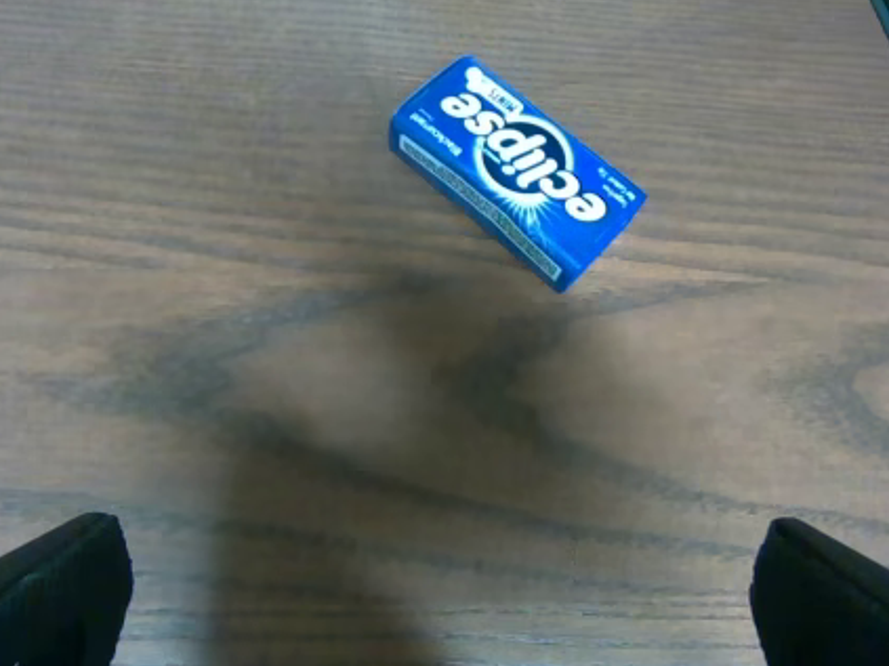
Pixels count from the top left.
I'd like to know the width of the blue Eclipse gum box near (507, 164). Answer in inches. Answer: Maybe 1.5 inches.
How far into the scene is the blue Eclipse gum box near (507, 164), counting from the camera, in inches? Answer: Depth: 8.2 inches.
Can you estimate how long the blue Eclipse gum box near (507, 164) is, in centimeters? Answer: close to 7.7 centimeters
